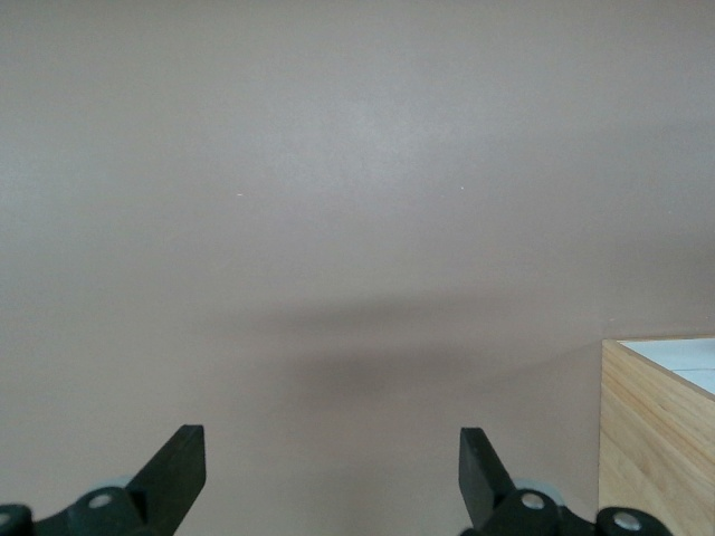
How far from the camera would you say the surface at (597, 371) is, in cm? 56.0 cm
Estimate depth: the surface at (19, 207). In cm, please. 55.3 cm
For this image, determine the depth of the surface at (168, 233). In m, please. 0.553 m
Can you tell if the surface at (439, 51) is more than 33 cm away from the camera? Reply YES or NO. YES
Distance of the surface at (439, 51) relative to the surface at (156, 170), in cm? 37.3 cm
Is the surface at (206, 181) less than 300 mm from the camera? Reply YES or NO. NO
